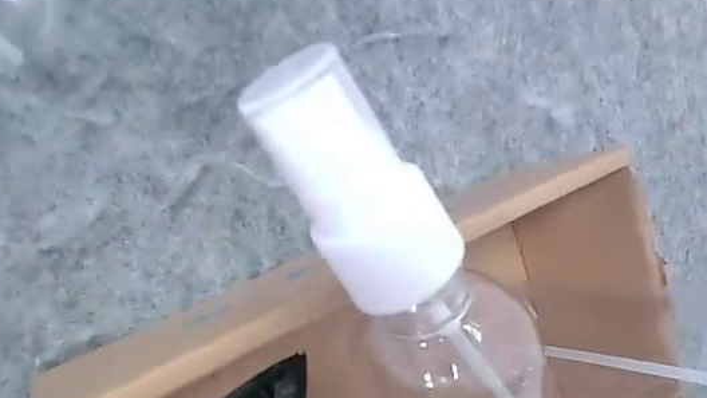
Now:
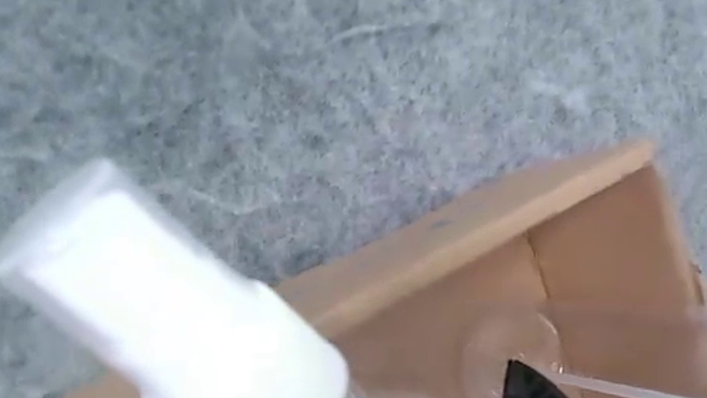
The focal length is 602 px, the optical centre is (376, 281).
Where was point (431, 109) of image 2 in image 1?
[439, 110]
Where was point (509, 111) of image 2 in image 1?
[505, 119]
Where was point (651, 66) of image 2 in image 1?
[628, 90]
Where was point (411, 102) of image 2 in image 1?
[422, 103]
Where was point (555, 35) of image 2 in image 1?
[546, 53]
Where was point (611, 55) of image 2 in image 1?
[594, 77]
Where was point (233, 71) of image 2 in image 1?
[272, 62]
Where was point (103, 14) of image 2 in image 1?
[164, 2]
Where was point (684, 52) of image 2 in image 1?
[657, 80]
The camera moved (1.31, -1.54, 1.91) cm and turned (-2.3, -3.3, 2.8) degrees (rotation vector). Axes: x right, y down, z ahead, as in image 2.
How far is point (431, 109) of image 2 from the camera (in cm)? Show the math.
Same point in image 1: (439, 110)
Lens distortion: small
Without the rotation = (439, 110) rotated by (2.3, 3.3, -2.8) degrees = (466, 78)
Shift in x = 466 - 431 = 35 px
Pixels from centre = 466 - 376 = 90 px
Depth = (focal length · move right - pixels from centre · move ahead) / shift = (602 · 1.31 - 90 · 1.91) / 35 = (788.62 - 171.9) / 35 = 616.72 / 35 = 17.6 cm
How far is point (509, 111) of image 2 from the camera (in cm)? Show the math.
Same point in image 1: (505, 119)
Lens distortion: small
Without the rotation = (505, 119) rotated by (2.3, 3.3, -2.8) degrees = (535, 83)
Shift in y = 83 - 111 = -28 px
Pixels from centre = 83 - 281 = -198 px
Depth = (focal length · move down - pixels from centre · move ahead) / shift = (602 · (-1.54) - (-198) · 1.91) / (-28) = (-927.08 - (-378.18)) / (-28) = -548.9 / (-28) = 19.6 cm
